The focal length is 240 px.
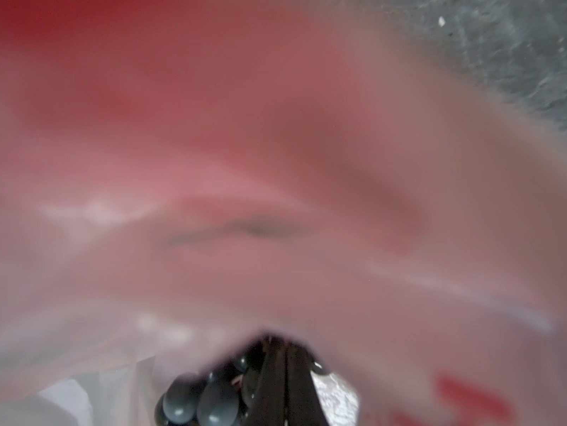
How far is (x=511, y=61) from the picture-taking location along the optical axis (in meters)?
0.122

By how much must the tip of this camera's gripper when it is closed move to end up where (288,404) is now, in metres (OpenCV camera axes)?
(0.001, -0.007, -0.037)

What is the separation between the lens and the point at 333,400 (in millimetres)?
135

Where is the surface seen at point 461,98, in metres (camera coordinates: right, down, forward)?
(0.098, -0.059, 0.129)

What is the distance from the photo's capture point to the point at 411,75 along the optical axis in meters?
0.138

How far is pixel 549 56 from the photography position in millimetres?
117

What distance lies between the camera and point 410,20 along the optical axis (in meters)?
0.139

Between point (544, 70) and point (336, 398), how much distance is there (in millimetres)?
195

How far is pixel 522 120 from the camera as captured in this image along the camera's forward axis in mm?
120

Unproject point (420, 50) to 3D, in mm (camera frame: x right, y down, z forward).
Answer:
(80, -88, 137)

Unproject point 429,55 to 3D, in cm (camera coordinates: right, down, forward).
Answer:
(8.4, -8.4, 13.5)

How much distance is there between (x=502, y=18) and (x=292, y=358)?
186mm

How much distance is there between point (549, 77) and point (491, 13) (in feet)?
0.142

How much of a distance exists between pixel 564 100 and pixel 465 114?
1.62 inches

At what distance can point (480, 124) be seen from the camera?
126mm

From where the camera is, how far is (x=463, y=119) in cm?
12.8

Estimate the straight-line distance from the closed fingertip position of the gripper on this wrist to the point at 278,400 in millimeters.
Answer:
39

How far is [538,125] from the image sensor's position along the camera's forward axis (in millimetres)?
118
